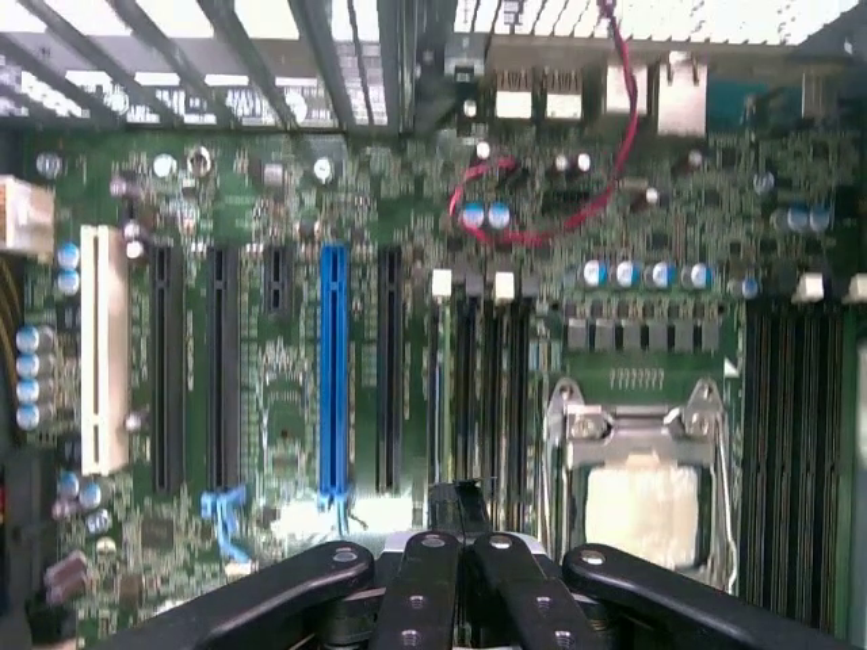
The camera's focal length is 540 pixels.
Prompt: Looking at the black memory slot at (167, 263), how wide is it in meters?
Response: ~0.012 meters

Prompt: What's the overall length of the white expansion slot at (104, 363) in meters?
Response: ~0.086 meters

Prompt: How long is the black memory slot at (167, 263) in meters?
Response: ~0.089 meters

